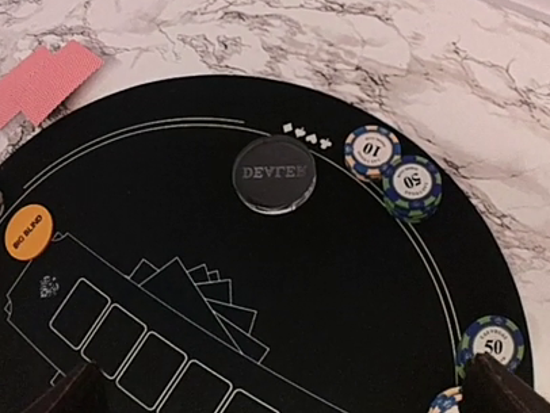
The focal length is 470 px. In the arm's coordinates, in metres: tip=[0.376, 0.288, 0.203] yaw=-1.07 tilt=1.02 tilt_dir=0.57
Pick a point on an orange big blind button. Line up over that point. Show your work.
Orange big blind button: pixel (31, 226)
Spot straight below the gripper: (322, 407)
Error right in the image ≈ -0.227 m
Error up in the image ≈ 0.129 m
Image right, in the arm's axes = (cos(yaw), sin(yaw)) = (cos(-1.07), sin(-1.07)) = (0.480, -0.877)
Image up, in the arm's axes = (-sin(yaw), cos(yaw)) = (0.877, 0.480)
Move = error right × image right + error up × image up = -0.227 × (0.480, -0.877) + 0.129 × (0.877, 0.480) = (0.004, 0.261) m
New position = tip + move = (0.376, 0.288) + (0.004, 0.261) = (0.380, 0.549) m
Length of the move = √(0.004² + 0.261²) = 0.261 m
Lined up before the move (within 0.02 m)? 0.261 ≥ 0.02, so no
